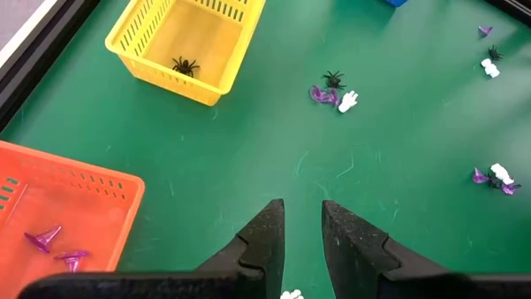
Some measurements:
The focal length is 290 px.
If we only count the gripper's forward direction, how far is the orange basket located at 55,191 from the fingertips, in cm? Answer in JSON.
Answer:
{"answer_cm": 12.4}
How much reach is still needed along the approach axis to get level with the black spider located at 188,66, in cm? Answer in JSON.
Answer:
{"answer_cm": 24.1}
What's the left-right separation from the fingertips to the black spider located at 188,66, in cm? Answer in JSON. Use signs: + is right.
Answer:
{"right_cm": -11.1}
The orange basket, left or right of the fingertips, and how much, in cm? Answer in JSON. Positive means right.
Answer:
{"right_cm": -20.3}
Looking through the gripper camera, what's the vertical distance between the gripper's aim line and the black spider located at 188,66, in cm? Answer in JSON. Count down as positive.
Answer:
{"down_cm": -4.7}
